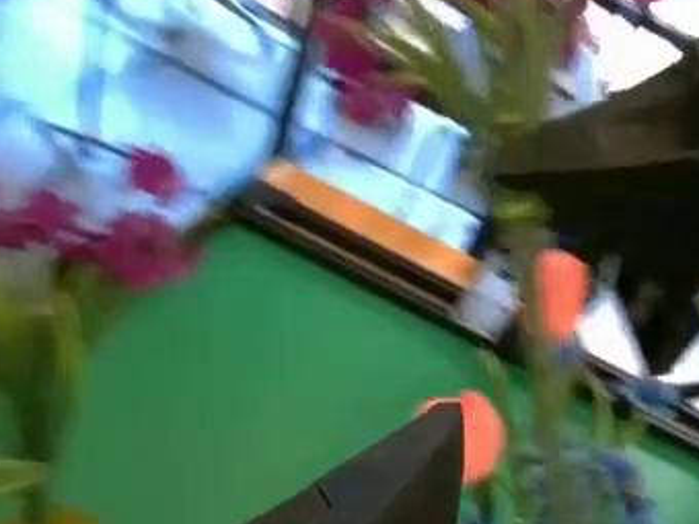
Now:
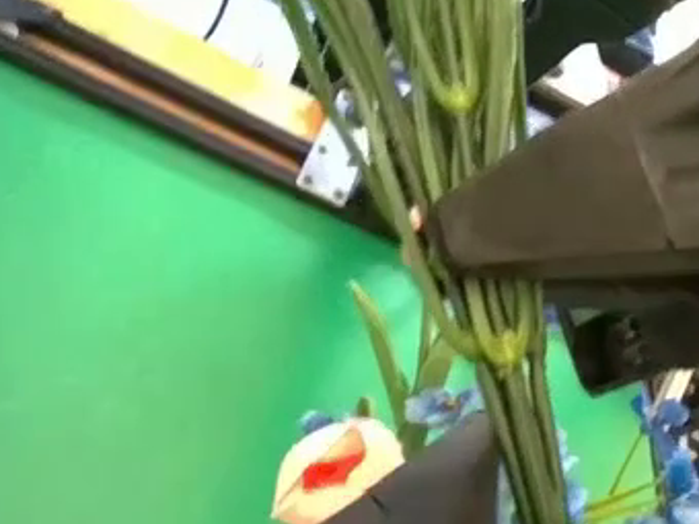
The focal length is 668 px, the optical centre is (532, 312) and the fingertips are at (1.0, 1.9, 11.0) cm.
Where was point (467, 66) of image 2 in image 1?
[515, 108]
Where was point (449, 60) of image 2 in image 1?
[504, 107]
